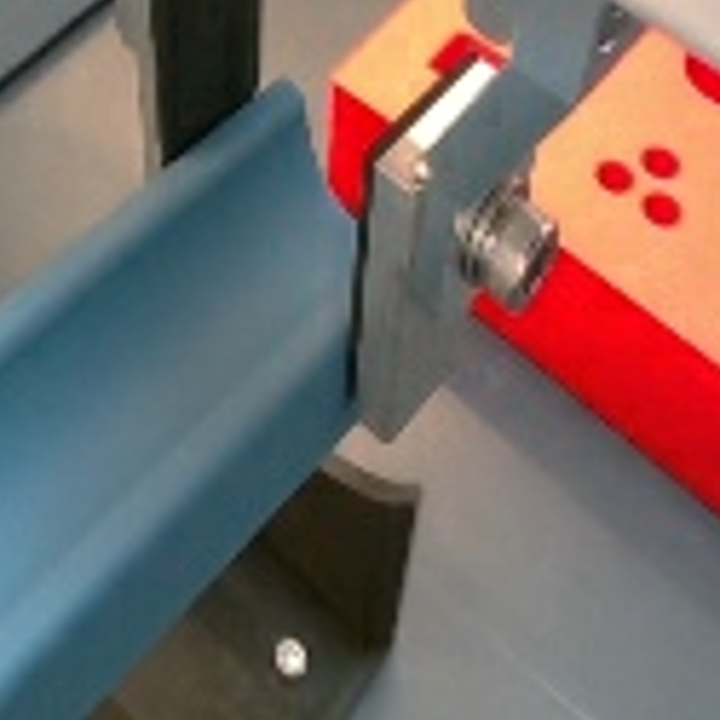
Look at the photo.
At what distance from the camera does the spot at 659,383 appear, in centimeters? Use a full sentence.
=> The camera sees the spot at 659,383 at a depth of 34.2 cm.
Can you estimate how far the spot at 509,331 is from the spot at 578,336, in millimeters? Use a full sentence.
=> Measured in 3D, the distance from the spot at 578,336 to the spot at 509,331 is 33 mm.
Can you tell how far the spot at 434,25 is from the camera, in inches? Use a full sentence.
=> From the lens, the spot at 434,25 is about 15.9 in away.
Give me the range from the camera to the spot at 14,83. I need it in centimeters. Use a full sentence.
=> The range from the camera to the spot at 14,83 is 44.6 cm.
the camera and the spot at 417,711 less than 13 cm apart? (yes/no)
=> No.
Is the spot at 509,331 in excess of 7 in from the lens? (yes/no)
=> Yes.
